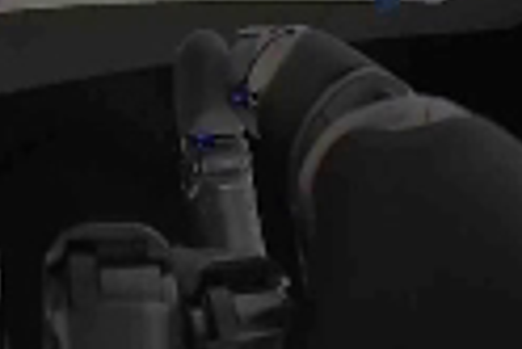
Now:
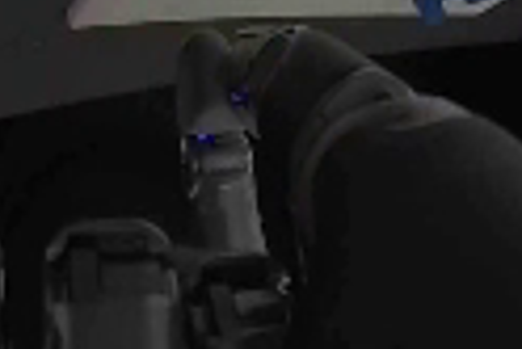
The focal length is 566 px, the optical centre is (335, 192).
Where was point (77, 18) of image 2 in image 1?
[2, 1]
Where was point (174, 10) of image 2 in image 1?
out of view
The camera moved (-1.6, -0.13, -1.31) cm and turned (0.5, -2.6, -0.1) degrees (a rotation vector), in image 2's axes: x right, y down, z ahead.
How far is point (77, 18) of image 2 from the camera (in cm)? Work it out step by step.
Match in image 1: (2, 1)
Lens distortion: too large to triangulate
Depth by eye ~ 21.4 cm
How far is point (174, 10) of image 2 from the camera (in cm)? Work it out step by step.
Match in image 1: out of view, so can't triangulate
Depth by eye ~ 24.6 cm
